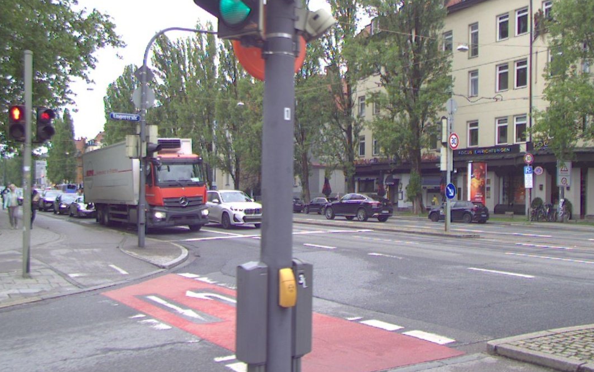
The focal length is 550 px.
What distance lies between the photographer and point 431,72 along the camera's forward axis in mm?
47900

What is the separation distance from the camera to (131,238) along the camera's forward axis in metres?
16.0

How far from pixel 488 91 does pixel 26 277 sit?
1765 inches

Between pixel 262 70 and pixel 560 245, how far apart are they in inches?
596

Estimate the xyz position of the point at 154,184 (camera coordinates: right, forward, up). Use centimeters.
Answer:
(-542, 2062, 5)

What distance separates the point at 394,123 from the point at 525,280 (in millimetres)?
36824

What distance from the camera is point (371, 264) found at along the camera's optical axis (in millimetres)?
11700

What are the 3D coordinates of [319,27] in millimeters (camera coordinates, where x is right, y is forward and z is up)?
(110, 2757, 760)

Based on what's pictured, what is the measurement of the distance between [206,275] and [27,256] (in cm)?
410

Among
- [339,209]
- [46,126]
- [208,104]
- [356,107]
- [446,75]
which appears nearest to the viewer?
[46,126]

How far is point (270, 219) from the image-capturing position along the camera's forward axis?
2.78 metres

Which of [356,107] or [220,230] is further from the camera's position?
[356,107]

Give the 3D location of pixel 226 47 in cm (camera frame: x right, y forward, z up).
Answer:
(-41, 312, 76)

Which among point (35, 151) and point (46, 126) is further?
point (35, 151)

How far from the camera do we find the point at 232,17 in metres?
2.68

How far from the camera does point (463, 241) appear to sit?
17.0m

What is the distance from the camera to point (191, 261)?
11.7 m

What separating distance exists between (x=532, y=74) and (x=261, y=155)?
147ft

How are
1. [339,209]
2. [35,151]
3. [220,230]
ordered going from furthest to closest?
[339,209] > [35,151] > [220,230]

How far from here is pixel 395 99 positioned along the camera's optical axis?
4724 cm

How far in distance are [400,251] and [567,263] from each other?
3.66 m

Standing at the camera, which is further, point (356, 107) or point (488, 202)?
point (356, 107)

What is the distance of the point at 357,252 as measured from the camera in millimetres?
13677
